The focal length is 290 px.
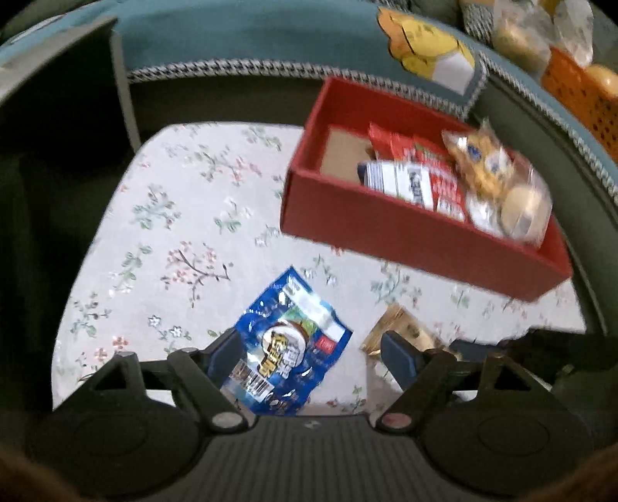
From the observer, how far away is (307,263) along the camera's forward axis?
22.9 centimetres

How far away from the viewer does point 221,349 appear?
11.3cm

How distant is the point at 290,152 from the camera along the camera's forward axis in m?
0.289

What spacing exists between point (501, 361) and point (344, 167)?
0.830 feet

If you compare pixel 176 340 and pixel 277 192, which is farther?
pixel 277 192

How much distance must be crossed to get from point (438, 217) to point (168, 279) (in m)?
0.202

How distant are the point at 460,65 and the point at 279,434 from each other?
637 millimetres

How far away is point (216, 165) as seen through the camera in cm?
26.1

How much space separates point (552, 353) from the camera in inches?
5.28

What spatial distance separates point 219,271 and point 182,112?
1.342 ft

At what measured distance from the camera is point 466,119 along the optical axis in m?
0.514

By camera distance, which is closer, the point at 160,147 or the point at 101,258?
the point at 101,258

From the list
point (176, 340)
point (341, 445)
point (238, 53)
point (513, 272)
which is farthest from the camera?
point (238, 53)

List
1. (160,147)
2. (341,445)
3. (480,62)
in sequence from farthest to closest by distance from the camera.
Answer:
(480,62), (160,147), (341,445)

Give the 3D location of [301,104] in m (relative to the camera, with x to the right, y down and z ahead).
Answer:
(-0.019, -0.307, 0.476)

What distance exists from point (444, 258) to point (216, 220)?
0.634 ft

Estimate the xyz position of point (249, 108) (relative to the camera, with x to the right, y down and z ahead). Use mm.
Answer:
(-116, -299, 469)

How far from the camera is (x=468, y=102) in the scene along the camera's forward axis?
478mm

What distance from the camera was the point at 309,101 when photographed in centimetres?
47.0

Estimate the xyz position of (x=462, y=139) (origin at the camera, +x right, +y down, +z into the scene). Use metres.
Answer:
(0.155, -0.133, 0.245)

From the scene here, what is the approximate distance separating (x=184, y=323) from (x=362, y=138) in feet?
0.930

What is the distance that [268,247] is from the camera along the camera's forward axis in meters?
0.229

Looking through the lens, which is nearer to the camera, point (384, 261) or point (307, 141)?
point (307, 141)
